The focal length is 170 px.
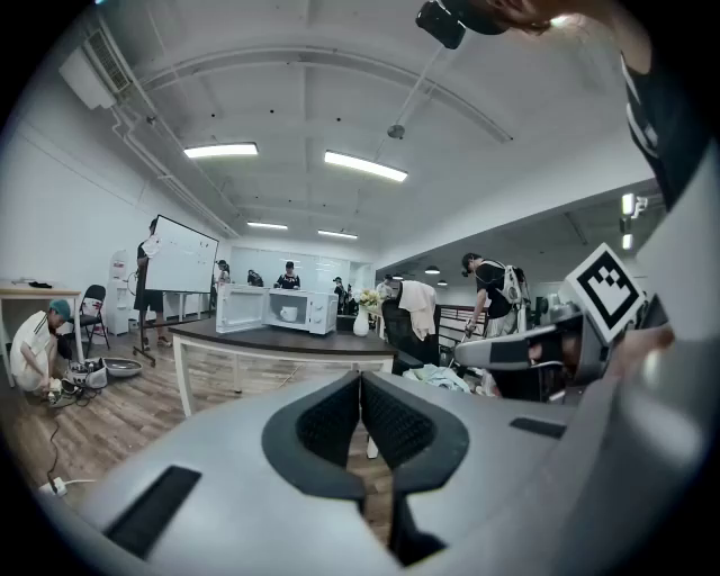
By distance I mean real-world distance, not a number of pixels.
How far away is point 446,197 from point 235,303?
154.94 inches

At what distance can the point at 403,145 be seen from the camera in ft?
8.338

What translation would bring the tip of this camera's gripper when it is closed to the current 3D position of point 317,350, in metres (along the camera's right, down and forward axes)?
(-0.203, 0.238, 0.643)

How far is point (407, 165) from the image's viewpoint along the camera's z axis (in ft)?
10.143

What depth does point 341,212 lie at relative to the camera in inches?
215.48

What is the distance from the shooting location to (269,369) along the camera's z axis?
6.461ft

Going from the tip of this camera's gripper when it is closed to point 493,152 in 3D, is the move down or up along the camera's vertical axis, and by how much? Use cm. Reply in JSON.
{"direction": "up", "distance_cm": 229.3}

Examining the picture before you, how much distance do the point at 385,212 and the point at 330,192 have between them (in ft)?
6.261

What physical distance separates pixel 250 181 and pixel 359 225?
3923mm

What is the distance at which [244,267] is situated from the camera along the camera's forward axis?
18.075ft

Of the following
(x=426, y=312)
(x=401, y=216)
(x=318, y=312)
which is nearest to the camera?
(x=318, y=312)

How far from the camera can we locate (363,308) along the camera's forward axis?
45.13 inches

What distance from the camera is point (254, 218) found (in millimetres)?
5388

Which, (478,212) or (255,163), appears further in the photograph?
(255,163)

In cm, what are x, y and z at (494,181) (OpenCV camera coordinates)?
(214.8, -170.2, 202.5)

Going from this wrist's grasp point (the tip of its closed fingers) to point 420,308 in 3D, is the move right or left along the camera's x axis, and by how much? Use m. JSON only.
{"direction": "right", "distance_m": 0.444}

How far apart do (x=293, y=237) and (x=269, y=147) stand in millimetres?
3394

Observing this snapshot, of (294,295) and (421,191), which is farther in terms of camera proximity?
(421,191)

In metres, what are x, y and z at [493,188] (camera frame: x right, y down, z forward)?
(2.125, -1.590, 2.062)

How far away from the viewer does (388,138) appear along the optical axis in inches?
95.52

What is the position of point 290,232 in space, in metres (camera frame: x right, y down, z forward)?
(-2.527, -2.052, 5.822)

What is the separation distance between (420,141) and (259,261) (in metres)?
5.961

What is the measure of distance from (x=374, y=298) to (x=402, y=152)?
3.243 metres

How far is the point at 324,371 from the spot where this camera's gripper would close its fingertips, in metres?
2.360

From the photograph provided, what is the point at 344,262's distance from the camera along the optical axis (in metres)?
6.115

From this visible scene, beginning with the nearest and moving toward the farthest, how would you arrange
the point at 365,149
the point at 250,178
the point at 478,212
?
the point at 478,212, the point at 365,149, the point at 250,178

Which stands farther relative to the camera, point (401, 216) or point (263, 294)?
point (401, 216)
